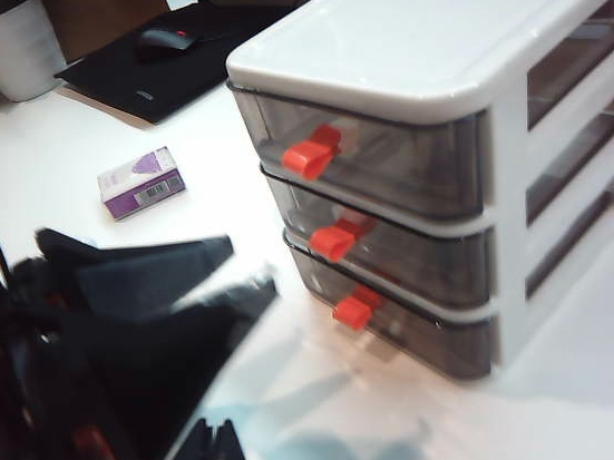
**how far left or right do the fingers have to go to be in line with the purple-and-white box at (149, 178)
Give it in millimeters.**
left by 103 millimeters

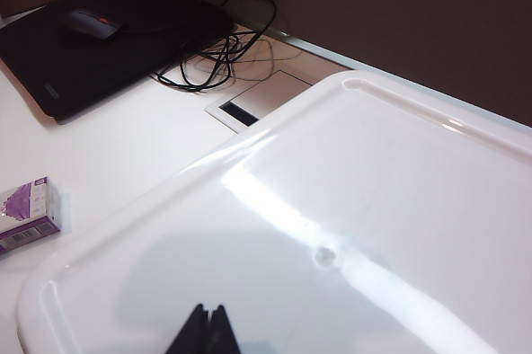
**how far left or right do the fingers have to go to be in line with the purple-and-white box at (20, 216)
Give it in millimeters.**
left by 192 millimeters

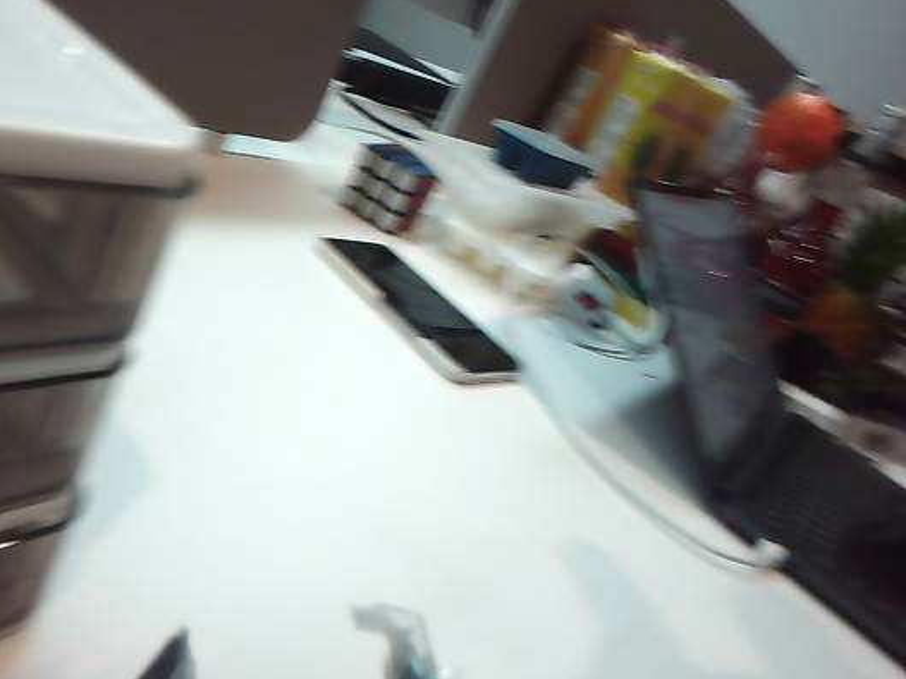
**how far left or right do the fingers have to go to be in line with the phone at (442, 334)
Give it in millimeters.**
right by 54 millimeters

